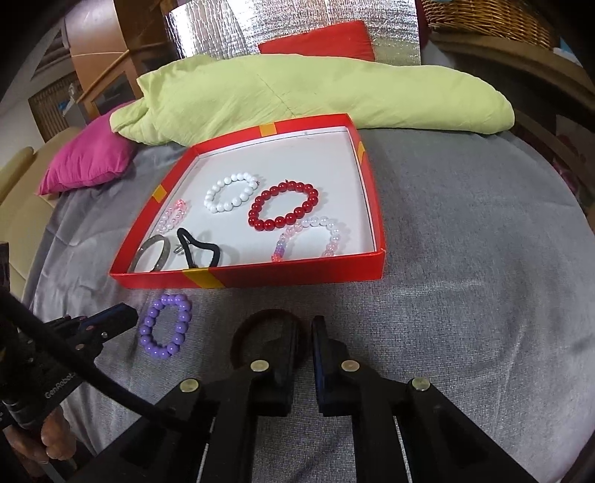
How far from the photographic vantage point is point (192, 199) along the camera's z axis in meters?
0.265

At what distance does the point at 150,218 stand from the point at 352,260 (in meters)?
0.264

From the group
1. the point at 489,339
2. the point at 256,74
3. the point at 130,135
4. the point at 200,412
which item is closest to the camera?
the point at 200,412

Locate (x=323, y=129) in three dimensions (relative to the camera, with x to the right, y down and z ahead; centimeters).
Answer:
(3.3, -20.2, 30.4)

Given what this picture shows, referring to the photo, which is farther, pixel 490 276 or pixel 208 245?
pixel 208 245

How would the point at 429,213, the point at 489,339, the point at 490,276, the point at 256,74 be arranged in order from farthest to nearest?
the point at 256,74, the point at 429,213, the point at 490,276, the point at 489,339

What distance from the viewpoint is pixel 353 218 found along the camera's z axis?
0.186m

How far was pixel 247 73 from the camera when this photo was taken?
0.286m

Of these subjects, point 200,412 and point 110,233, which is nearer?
point 200,412

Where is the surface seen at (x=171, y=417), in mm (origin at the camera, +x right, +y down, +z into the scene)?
(-40, 48, 49)

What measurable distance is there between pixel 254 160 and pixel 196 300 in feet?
0.686

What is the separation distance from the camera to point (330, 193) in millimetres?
211

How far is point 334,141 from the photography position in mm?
281

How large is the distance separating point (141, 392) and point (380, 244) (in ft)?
0.707

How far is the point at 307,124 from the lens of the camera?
302 millimetres

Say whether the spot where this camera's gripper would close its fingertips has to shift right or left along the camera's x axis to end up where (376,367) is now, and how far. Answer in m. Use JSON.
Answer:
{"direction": "right", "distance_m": 0.043}

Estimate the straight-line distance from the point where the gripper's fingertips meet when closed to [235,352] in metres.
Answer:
0.052

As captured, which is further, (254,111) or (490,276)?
(254,111)

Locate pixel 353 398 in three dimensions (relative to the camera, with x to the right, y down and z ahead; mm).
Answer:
(18, 48, 69)

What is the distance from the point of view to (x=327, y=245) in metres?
0.173

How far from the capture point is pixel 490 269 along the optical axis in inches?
5.38

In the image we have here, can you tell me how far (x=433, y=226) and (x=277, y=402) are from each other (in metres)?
0.179

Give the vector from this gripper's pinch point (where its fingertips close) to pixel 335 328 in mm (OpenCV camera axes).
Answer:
(20, 5, 10)

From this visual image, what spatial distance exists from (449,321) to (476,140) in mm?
348

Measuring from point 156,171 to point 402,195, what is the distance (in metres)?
0.508

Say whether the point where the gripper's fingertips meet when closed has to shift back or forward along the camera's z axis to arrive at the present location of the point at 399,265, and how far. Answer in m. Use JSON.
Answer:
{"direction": "forward", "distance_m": 0.028}

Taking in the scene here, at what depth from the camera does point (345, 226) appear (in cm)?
18.2
